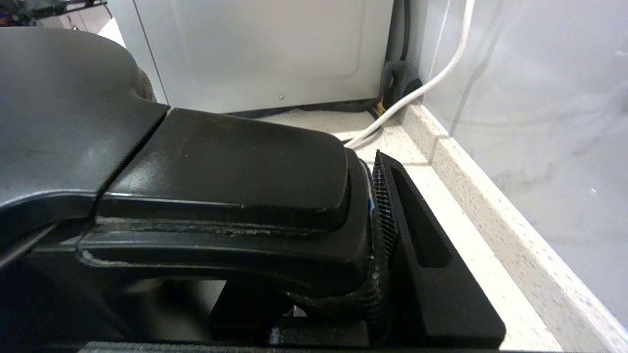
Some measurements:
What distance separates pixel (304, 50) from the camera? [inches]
Close to 16.6 inches.
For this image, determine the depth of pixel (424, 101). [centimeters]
Close to 43.3 centimeters.
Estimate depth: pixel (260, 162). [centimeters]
It's about 6.3 centimeters away.
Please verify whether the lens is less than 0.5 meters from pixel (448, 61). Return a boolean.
True
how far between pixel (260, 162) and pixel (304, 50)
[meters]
My estimate is 0.396 meters.
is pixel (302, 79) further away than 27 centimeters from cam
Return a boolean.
True
